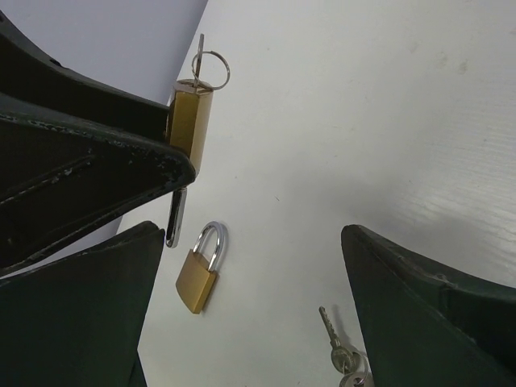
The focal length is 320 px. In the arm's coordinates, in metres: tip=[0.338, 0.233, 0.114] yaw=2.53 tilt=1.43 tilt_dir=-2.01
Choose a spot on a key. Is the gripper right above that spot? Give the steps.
Key: pixel (343, 359)
Spot straight below the gripper: (376, 267)
Offset right in the image ≈ -0.033 m
Offset up in the image ≈ -0.055 m
Image right, in the arm's axes = (cos(yaw), sin(yaw)) = (cos(2.53), sin(2.53)) = (-0.819, 0.574)
Image up, in the arm's axes = (-sin(yaw), cos(yaw)) = (-0.574, -0.819)
Move = offset right × image right + offset up × image up = -0.033 × (-0.819, 0.574) + (-0.055) × (-0.574, -0.819) = (0.059, 0.026) m
New position = tip + move = (0.338, 0.233) + (0.059, 0.026) = (0.397, 0.259) m
Distance to move = √(0.059² + 0.026²) = 0.064 m
Lined up (within 0.02 m)? 0.064 ≥ 0.02, so no
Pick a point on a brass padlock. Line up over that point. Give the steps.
Brass padlock: pixel (197, 276)
Spot straight below the gripper: (376, 267)
Offset right in the image ≈ -0.214 m
Offset up in the image ≈ 0.028 m, ignoring height (the point only appears below the landing spot because of the viewpoint)
Image right, in the arm's axes = (cos(yaw), sin(yaw)) = (cos(2.53), sin(2.53)) = (-0.819, 0.574)
Image up, in the arm's axes = (-sin(yaw), cos(yaw)) = (-0.574, -0.819)
Move = offset right × image right + offset up × image up = -0.214 × (-0.819, 0.574) + 0.028 × (-0.574, -0.819) = (0.159, -0.146) m
New position = tip + move = (0.338, 0.233) + (0.159, -0.146) = (0.497, 0.087) m
Distance to move = √(0.159² + (-0.146)²) = 0.216 m
Already lined up (within 0.02 m)? 0.216 ≥ 0.02, so no
